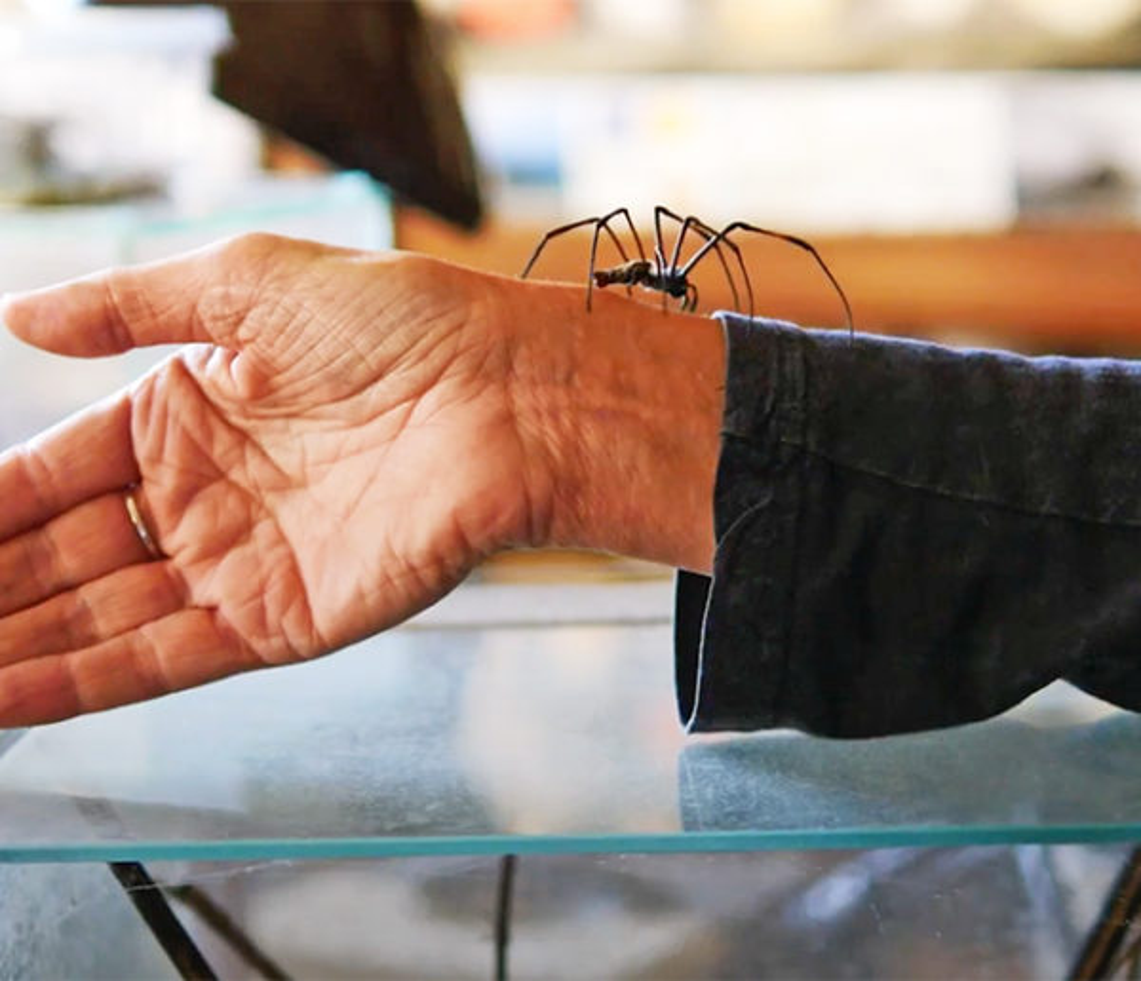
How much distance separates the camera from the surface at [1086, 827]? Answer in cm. 47.2cm.
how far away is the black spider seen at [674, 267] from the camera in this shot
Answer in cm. 59.6cm.
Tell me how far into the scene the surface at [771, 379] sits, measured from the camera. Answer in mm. 540mm.
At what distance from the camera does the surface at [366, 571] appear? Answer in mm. 567mm.
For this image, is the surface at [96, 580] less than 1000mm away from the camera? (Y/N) Y.
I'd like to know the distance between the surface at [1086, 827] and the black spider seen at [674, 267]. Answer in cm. 18.8cm.
